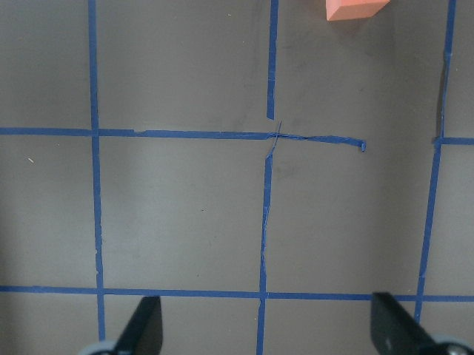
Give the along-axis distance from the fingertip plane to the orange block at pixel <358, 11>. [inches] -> Looks like 11.4 in.
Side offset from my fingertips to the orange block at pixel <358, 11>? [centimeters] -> Roughly 13.3 cm to the right.
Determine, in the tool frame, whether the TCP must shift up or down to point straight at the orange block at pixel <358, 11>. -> The gripper should go up.
